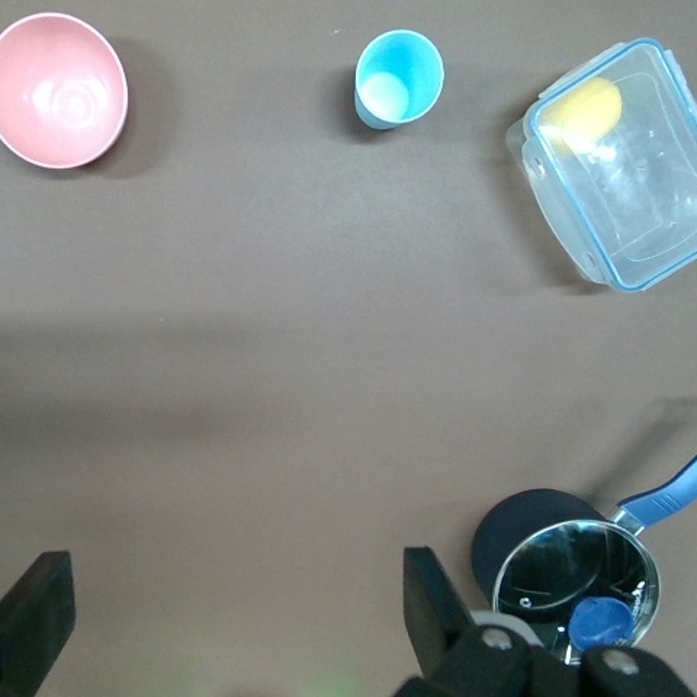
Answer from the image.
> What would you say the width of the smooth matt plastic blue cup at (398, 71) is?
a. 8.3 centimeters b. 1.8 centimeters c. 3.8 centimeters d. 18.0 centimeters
a
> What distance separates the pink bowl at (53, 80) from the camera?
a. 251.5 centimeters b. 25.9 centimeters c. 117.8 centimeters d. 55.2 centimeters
d
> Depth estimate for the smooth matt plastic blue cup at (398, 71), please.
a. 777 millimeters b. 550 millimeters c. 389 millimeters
b
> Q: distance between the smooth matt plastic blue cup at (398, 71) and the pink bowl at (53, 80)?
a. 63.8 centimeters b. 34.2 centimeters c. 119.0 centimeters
b
